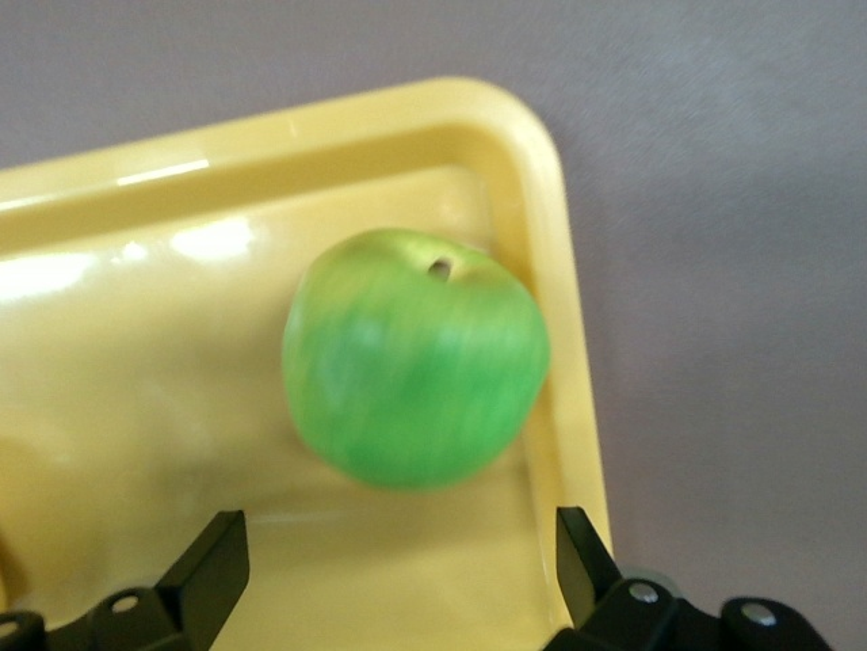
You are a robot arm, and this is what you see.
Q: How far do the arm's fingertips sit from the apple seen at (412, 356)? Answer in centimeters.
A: 5.9 centimeters
